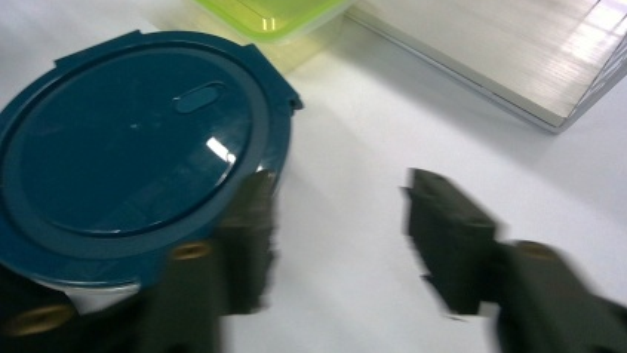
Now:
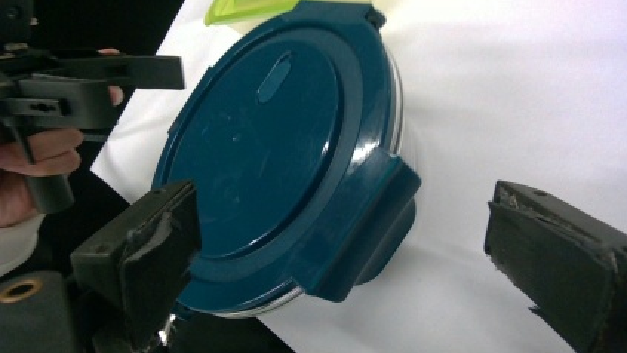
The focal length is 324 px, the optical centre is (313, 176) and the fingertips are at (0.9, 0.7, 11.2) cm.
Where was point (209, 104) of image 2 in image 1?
[115, 70]
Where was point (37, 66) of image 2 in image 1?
out of view
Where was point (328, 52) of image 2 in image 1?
[251, 104]
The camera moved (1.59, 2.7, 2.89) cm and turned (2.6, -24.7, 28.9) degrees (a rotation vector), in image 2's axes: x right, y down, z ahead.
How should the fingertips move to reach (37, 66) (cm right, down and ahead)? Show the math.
Same point in image 1: out of view, so can't triangulate
Depth ≈ 20.4 cm
Right of the camera ≈ -17.6 cm
Down from the camera ≈ -7.0 cm
Offset = (right, down, depth) - fingertips = (-17.6, -7.0, 20.4) - (0.9, 0.7, 11.2) = (-18.5, -7.7, 9.2) cm
Is that point where the fingertips would close? no
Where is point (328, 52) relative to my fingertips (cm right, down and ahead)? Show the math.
Same point in image 1: (251, 104)
Lens distortion: small
Without the rotation = (251, 104) rotated by (-2.6, 24.7, -28.9) degrees = (363, 123)
Parallax in y = 123 - 52 = 71 px
Pixels from centre = 123 - 176 = -53 px
Depth = (focal length × move down - pixels from centre × move ahead) / parallax = (324 × 2.7 - (-53) × 2.89) / 71 = (874.8 - (-153.17)) / 71 = 1027.97 / 71 = 14.5 cm
Right of the camera = (x - centre x) × depth / focal length = (328 - 313) × 14.5 / 324 = 0.7 cm
Down from the camera = (y - centre y) × depth / focal length = (52 - 176) × 14.5 / 324 = -5.5 cm
Offset = (right, down, depth) - fingertips = (0.7, -5.5, 14.5) - (0.9, 0.7, 11.2) = (-0.2, -6.2, 3.3) cm
Is that point where the fingertips would close? no
